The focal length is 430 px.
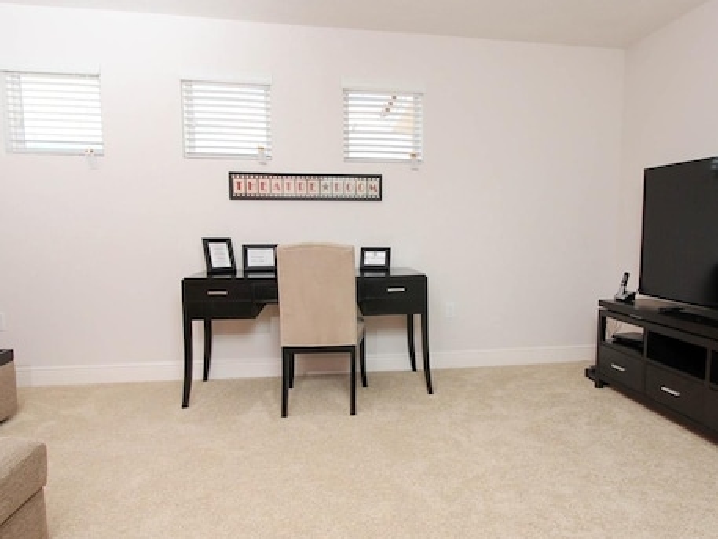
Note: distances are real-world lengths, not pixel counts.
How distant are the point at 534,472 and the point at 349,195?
6.67 ft

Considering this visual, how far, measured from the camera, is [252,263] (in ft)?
9.63

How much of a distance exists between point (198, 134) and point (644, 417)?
3.25 m

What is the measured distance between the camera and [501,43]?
2.99 m

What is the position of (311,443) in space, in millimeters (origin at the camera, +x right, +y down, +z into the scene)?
(-217, 848, 2104)

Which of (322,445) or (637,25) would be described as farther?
(637,25)

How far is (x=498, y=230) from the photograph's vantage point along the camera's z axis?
3122 mm

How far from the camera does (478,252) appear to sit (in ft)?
10.3

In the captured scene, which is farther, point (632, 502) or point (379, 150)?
point (379, 150)

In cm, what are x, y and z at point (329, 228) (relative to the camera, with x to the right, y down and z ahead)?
(-19, -29, 302)

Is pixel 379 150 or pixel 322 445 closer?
pixel 322 445

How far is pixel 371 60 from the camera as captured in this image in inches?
116

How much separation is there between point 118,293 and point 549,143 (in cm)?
322

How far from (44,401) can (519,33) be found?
3.86 metres

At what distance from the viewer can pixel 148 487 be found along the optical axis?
1809 mm

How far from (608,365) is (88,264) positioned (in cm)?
343

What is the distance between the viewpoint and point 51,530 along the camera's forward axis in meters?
1.58

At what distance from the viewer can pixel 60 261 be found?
2991 millimetres

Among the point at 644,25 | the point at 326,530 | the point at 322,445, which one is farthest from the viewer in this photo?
the point at 644,25

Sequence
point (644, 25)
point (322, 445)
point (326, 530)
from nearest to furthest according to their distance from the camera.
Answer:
point (326, 530) < point (322, 445) < point (644, 25)

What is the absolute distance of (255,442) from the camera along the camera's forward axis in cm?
215

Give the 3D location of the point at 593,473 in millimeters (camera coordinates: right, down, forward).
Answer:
(997, 867, 1710)

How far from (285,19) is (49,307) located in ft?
7.96
